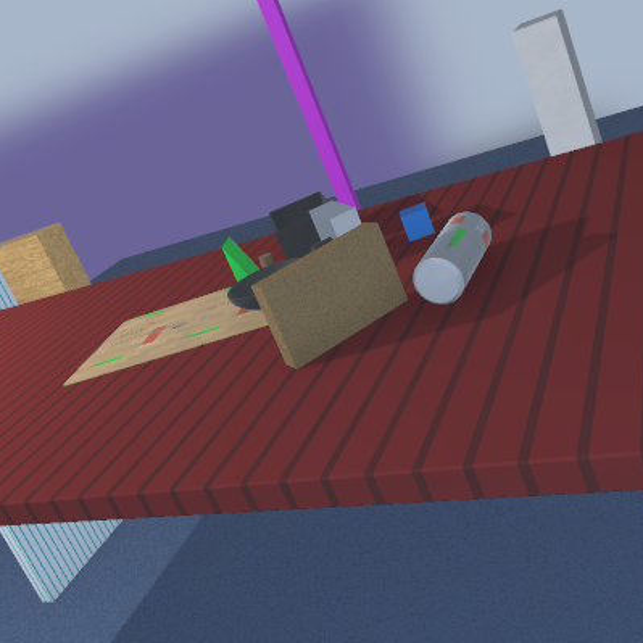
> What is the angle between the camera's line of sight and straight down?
70 deg
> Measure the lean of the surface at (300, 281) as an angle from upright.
0 deg
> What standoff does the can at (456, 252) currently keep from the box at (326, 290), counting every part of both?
2.7 cm
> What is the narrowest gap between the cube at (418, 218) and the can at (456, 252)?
12.5 cm
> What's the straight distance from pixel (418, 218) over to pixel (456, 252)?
24.0 cm
